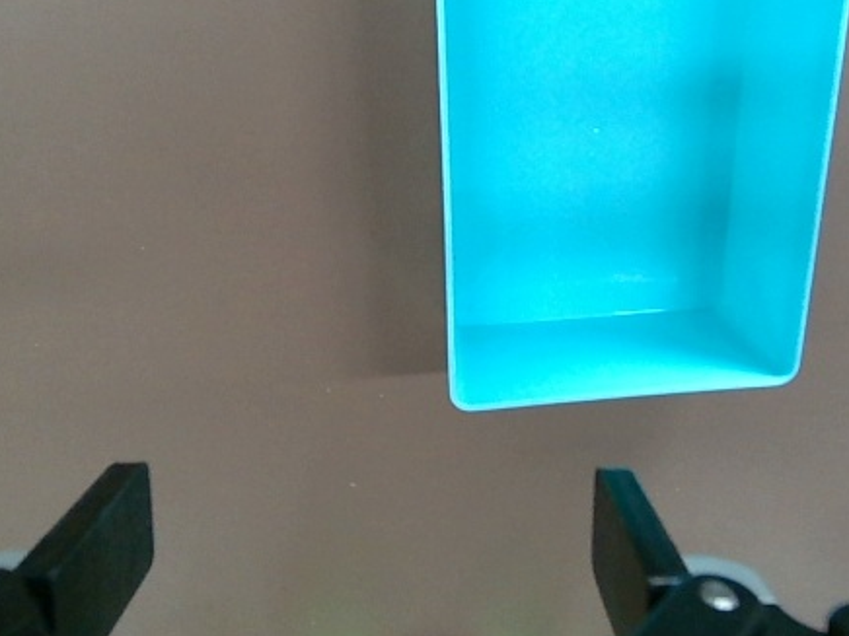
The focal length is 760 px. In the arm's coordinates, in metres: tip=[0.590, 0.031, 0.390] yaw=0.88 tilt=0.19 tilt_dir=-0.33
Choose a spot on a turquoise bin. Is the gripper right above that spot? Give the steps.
Turquoise bin: at (643, 37)
Going straight down, the gripper lands at: (369, 134)
Error right in the image ≈ 0.196 m
Error up in the image ≈ 0.066 m
Image right, in the arm's axes = (cos(yaw), sin(yaw)) = (cos(0.88), sin(0.88)) = (0.637, 0.771)
Image up, in the arm's axes = (-sin(yaw), cos(yaw)) = (-0.771, 0.637)
Move = error right × image right + error up × image up = 0.196 × (0.637, 0.771) + 0.066 × (-0.771, 0.637) = (0.074, 0.193) m
New position = tip + move = (0.590, 0.031) + (0.074, 0.193) = (0.664, 0.224) m
Length of the move = √(0.074² + 0.193²) = 0.207 m
Lined up (within 0.02 m)? 0.207 ≥ 0.02, so no
